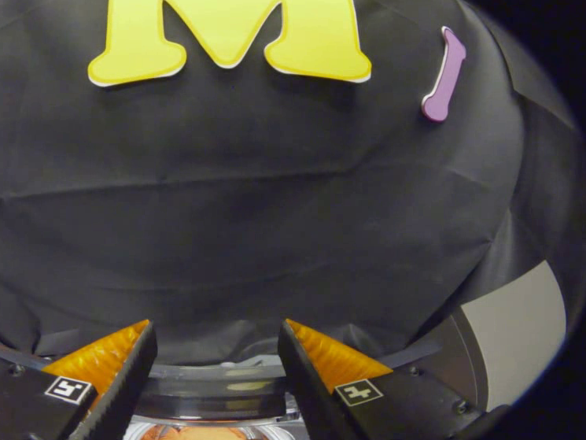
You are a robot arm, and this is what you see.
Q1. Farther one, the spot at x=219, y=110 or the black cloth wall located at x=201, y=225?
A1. black cloth wall located at x=201, y=225

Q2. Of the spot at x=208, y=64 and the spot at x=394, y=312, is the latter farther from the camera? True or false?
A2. true

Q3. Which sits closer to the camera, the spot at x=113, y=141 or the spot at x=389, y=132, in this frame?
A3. spot at x=113, y=141

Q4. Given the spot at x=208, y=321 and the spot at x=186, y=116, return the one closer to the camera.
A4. spot at x=186, y=116

